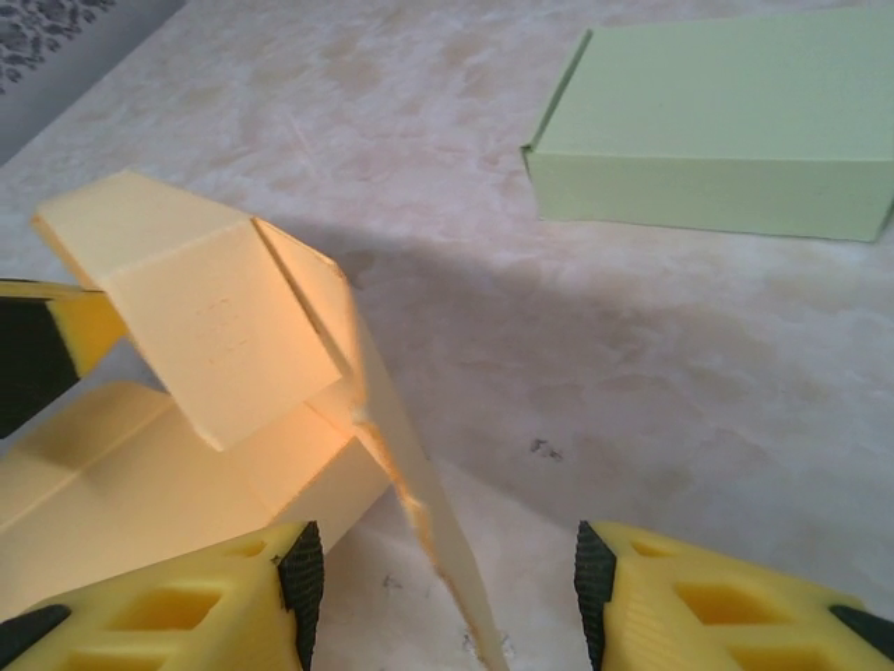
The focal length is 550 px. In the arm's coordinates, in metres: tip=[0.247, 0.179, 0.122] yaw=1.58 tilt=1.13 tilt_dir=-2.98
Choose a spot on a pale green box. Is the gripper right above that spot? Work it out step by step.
Pale green box: at (724, 125)
Going straight down, the gripper lands at: (558, 647)
Offset right in the image ≈ 0.102 m
Offset up in the image ≈ 0.183 m
Image right, in the arm's axes = (cos(yaw), sin(yaw)) = (cos(1.58), sin(1.58)) = (-0.009, 1.000)
Image up, in the arm's axes = (-sin(yaw), cos(yaw)) = (-1.000, -0.009)
Move = offset right × image right + offset up × image up = 0.102 × (-0.009, 1.000) + 0.183 × (-1.000, -0.009) = (-0.184, 0.100) m
Target = tip + move = (0.247, 0.179) + (-0.184, 0.100) = (0.063, 0.279) m
Distance to move = √((-0.184)² + 0.100²) = 0.209 m
Lined up (within 0.02 m)? 0.209 ≥ 0.02, so no
